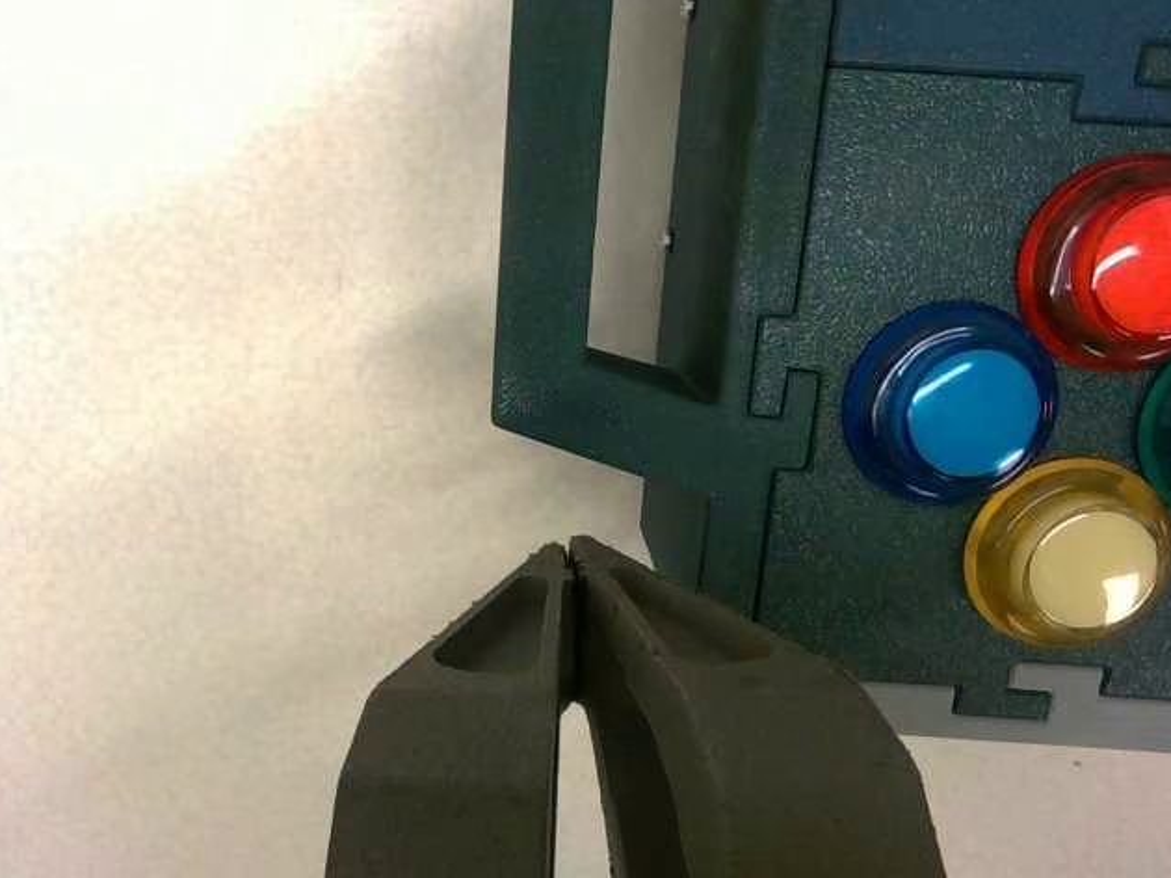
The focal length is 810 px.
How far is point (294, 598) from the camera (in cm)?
23.4
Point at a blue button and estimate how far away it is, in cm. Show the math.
Location: (973, 413)
Endpoints: (907, 413), (1039, 413)
Apparent size = 1039 - 907 = 132 px
Physical size ≈ 2.0 cm
Distance = focal length * physical size / apparent size = 810 * 2.0 / 132 = 12.3 cm
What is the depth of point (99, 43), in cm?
20.2
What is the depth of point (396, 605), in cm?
23.4
